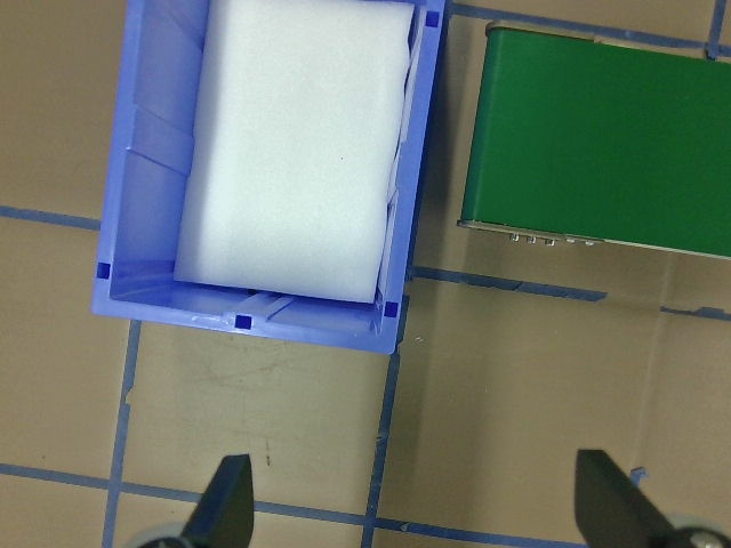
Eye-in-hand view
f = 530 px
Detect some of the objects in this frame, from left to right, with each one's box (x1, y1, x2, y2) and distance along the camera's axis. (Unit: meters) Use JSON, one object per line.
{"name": "blue plastic bin", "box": [93, 0, 444, 353], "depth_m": 0.374}
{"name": "white foam sheet", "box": [175, 0, 413, 303], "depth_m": 0.447}

